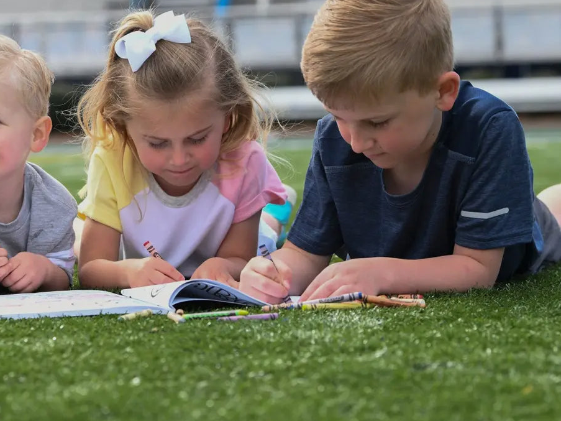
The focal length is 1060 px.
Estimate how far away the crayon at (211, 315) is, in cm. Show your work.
Edge pixels: (182, 318), (248, 312)
True size ~ 13.9 cm
Size in the image = sqrt((248 - 182)**2 + (318 - 312)**2) = 66 px
Distance = focal length * true size / size in the image = 1060 * 13.9 / 66 = 223.2 cm
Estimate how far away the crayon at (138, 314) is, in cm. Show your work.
Edge pixels: (118, 319), (152, 311)
True size ~ 7.5 cm
Size in the image = sqrt((152 - 118)**2 + (319 - 311)**2) = 35 px
Distance = focal length * true size / size in the image = 1060 * 7.5 / 35 = 227.1 cm
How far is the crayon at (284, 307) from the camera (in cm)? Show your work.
Edge pixels: (261, 310), (301, 304)
True size ~ 9.1 cm
Size in the image = sqrt((301 - 261)**2 + (310 - 304)**2) = 40 px
Distance = focal length * true size / size in the image = 1060 * 9.1 / 40 = 241.2 cm
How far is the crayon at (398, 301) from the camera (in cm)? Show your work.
Edge pixels: (362, 300), (425, 302)
True size ~ 13.8 cm
Size in the image = sqrt((425 - 362)**2 + (302 - 300)**2) = 63 px
Distance = focal length * true size / size in the image = 1060 * 13.8 / 63 = 232.2 cm
